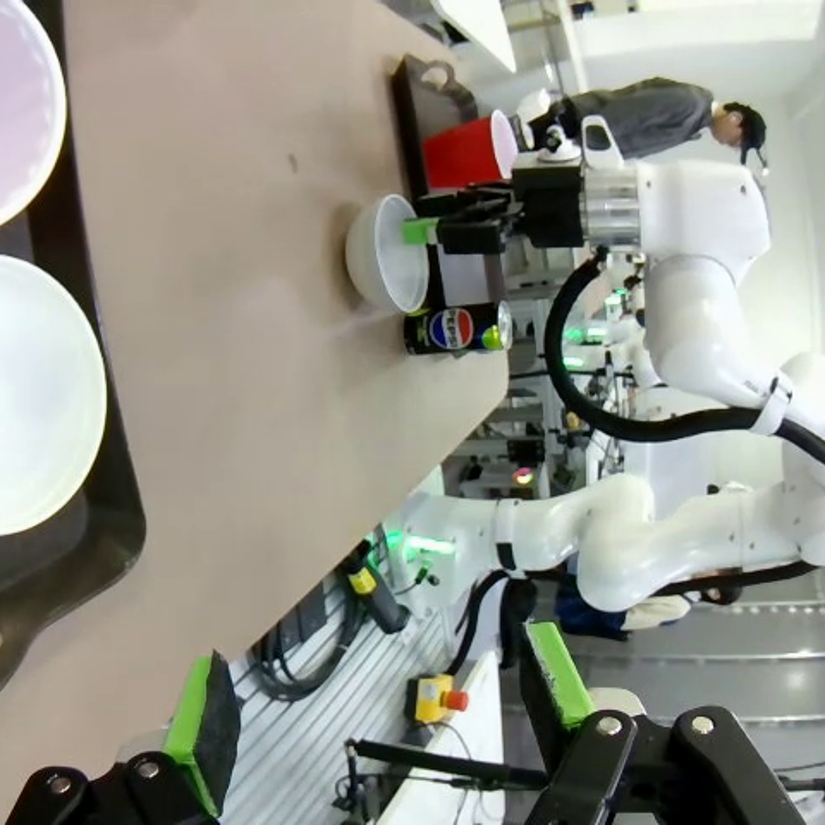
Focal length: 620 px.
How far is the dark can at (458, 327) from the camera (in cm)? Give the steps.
Physical size ~ 12.0 cm
Endpoints: (404, 330), (510, 325)
Size in pixels = sqrt((510 - 404)**2 + (330 - 325)**2) = 106 px
Depth = focal length * physical size / size in pixels = 620 * 12.0 / 106 = 70.2 cm
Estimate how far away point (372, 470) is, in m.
0.616
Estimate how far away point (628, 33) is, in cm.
311.6
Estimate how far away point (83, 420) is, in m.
0.270
